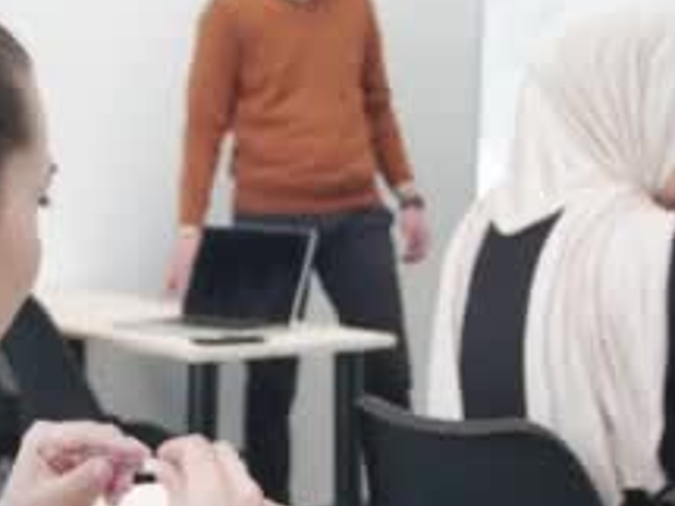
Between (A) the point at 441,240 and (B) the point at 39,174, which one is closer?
(B) the point at 39,174

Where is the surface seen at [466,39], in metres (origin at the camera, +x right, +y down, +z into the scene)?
(0.41, -0.69, 5.93)

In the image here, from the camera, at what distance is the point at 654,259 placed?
2.49 meters

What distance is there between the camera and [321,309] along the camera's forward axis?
5.58m

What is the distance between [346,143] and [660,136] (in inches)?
93.6

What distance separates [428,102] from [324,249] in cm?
100

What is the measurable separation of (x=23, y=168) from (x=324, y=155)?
12.7 ft

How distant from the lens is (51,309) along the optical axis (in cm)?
457

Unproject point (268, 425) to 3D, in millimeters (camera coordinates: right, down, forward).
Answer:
(-192, 481, 5016)

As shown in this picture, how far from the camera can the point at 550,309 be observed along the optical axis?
258cm

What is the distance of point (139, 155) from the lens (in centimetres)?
519

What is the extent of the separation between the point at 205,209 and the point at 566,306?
235 cm

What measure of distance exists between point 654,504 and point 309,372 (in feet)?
10.2

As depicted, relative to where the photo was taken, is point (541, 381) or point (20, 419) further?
point (20, 419)

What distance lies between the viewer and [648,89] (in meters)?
2.72

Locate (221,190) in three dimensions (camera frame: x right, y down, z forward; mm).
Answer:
(-346, -187, 5368)

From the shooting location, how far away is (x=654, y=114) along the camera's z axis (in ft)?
8.89

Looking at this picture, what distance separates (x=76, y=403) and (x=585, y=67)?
1482mm

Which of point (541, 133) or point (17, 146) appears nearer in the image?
point (17, 146)

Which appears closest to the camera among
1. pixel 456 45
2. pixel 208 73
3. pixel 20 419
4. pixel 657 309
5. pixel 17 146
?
pixel 17 146

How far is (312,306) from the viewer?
5579 millimetres

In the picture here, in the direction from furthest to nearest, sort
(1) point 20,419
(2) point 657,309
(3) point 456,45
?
(3) point 456,45, (1) point 20,419, (2) point 657,309

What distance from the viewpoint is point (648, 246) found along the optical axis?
250cm
